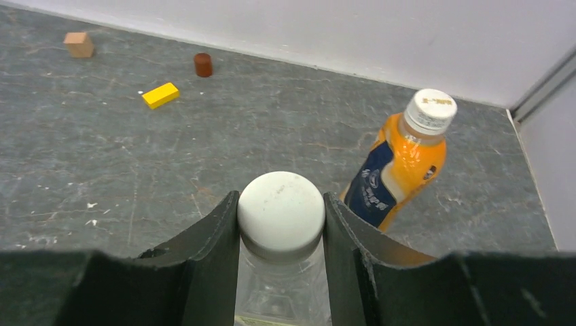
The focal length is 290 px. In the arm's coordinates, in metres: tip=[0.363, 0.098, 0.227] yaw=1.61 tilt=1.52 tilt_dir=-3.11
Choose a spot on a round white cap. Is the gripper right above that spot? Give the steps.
Round white cap: pixel (280, 202)
Going straight down, the gripper lands at: (283, 196)
Error right in the picture ≈ -0.003 m
Error up in the picture ≈ -0.013 m
Picture right, in the arm's axes = (cos(yaw), sin(yaw)) = (cos(1.61), sin(1.61)) = (-0.039, 0.999)
Picture up, in the arm's axes = (-sin(yaw), cos(yaw)) = (-0.999, -0.039)
Move = error right * picture right + error up * picture up = -0.003 * (-0.039, 0.999) + (-0.013) * (-0.999, -0.039) = (0.013, -0.002) m
New position = tip + move = (0.363, 0.098) + (0.013, -0.002) = (0.376, 0.096) m
Length of the move = sqrt(0.013^2 + (-0.002)^2) = 0.013 m
Lined up (within 0.02 m)? 0.013 < 0.02, so yes
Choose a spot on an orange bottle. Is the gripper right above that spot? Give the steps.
Orange bottle: pixel (403, 164)
Going straight down, the gripper lands at: (283, 196)
Error right in the picture ≈ 0.093 m
Error up in the picture ≈ 0.054 m
Picture right, in the arm's axes = (cos(yaw), sin(yaw)) = (cos(1.61), sin(1.61)) = (-0.039, 0.999)
Picture up, in the arm's axes = (-sin(yaw), cos(yaw)) = (-0.999, -0.039)
Move = error right * picture right + error up * picture up = 0.093 * (-0.039, 0.999) + 0.054 * (-0.999, -0.039) = (-0.058, 0.091) m
New position = tip + move = (0.363, 0.098) + (-0.058, 0.091) = (0.305, 0.189) m
Length of the move = sqrt((-0.058)^2 + 0.091^2) = 0.108 m
Lined up (within 0.02 m)? 0.108 >= 0.02, so no
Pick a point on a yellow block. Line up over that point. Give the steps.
Yellow block: pixel (162, 94)
Going straight down, the gripper lands at: (283, 196)
Error right in the picture ≈ -0.175 m
Error up in the picture ≈ 0.283 m
Picture right, in the arm's axes = (cos(yaw), sin(yaw)) = (cos(1.61), sin(1.61)) = (-0.039, 0.999)
Picture up, in the arm's axes = (-sin(yaw), cos(yaw)) = (-0.999, -0.039)
Move = error right * picture right + error up * picture up = -0.175 * (-0.039, 0.999) + 0.283 * (-0.999, -0.039) = (-0.276, -0.186) m
New position = tip + move = (0.363, 0.098) + (-0.276, -0.186) = (0.087, -0.088) m
Length of the move = sqrt((-0.276)^2 + (-0.186)^2) = 0.333 m
Lined up before the move (within 0.02 m)? 0.333 >= 0.02, so no
